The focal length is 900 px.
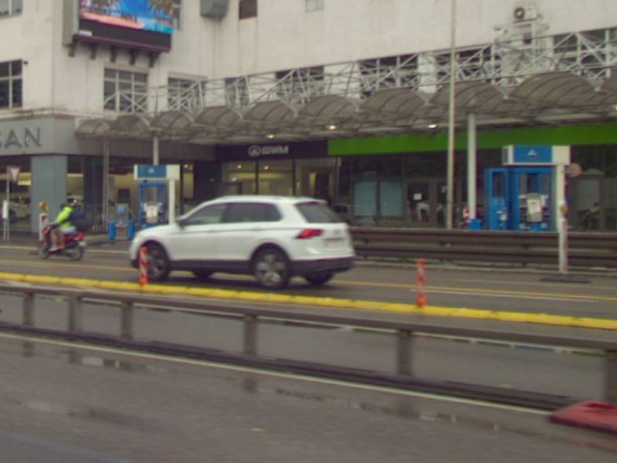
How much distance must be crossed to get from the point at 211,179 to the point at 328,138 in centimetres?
752

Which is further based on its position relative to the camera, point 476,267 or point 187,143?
point 187,143

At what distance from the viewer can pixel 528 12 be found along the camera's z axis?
1458 inches

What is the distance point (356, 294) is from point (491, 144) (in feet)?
77.1

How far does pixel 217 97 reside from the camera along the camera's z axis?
138 ft

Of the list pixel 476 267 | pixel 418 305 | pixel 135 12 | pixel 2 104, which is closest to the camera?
pixel 418 305

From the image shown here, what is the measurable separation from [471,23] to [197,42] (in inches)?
537

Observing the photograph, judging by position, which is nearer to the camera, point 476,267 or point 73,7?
point 476,267

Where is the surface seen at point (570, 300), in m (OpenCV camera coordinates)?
(3.91, 1.01, 15.41)

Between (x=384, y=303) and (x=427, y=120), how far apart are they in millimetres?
19795

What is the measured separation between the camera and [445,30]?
1556 inches

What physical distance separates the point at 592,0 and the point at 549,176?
28.3ft

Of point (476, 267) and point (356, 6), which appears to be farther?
point (356, 6)

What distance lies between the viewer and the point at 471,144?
3859 centimetres

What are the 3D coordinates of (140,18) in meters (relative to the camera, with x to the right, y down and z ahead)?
(-7.57, -9.51, 40.69)

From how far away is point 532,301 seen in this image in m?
15.4

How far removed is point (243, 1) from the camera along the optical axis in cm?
4556

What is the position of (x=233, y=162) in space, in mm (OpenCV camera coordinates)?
(-3806, -3377, 46241)

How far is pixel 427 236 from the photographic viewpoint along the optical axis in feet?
79.1

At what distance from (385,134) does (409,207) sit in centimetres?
331

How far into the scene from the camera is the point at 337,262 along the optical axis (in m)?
15.6

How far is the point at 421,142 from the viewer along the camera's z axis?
39792mm

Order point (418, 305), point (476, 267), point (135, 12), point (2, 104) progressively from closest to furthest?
point (418, 305), point (476, 267), point (135, 12), point (2, 104)
